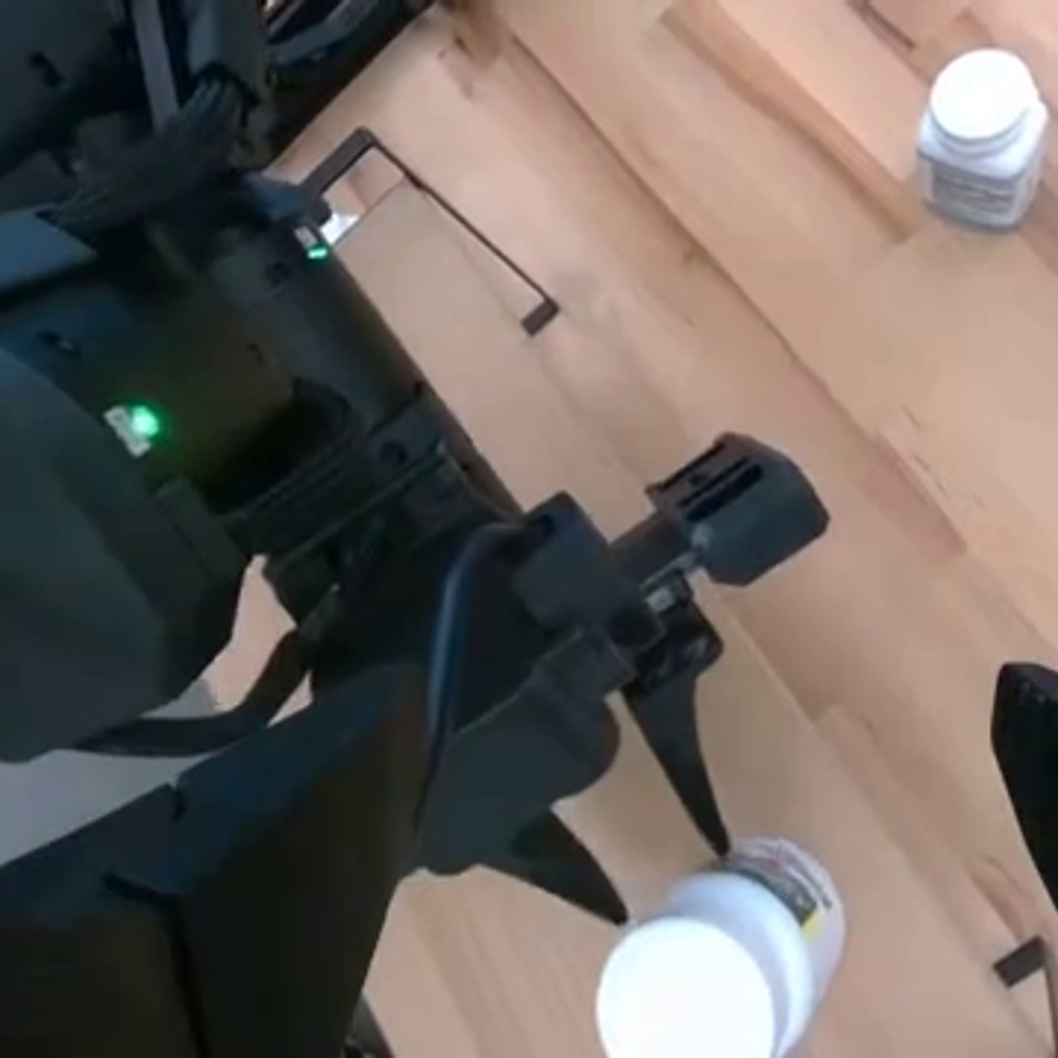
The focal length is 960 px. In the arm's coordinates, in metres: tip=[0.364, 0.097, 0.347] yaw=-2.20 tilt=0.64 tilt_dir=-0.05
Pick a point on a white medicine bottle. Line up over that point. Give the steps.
White medicine bottle: pixel (985, 116)
Going straight down, the gripper lands at: (953, 696)
Gap right in the picture ~ 0.031 m
Gap up in the picture ~ 0.231 m
Picture right, in the arm's axes = (cos(yaw), sin(yaw)) = (cos(-2.20), sin(-2.20)) = (-0.589, -0.808)
Picture up, in the arm's axes = (-sin(yaw), cos(yaw)) = (0.808, -0.589)
Move = gap right * picture right + gap up * picture up = 0.031 * (-0.589, -0.808) + 0.231 * (0.808, -0.589) = (0.168, -0.161) m
New position = tip + move = (0.364, 0.097) + (0.168, -0.161) = (0.532, -0.064) m
Length of the move = sqrt(0.168**2 + (-0.161)**2) = 0.233 m
Lined up before the move (within 0.02 m)? 0.233 >= 0.02, so no
